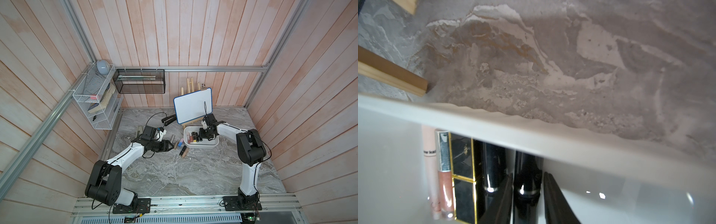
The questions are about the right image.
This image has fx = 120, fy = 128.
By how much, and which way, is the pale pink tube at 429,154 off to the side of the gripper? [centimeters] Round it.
10 cm to the left.
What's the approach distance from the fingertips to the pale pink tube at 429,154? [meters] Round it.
0.02 m.
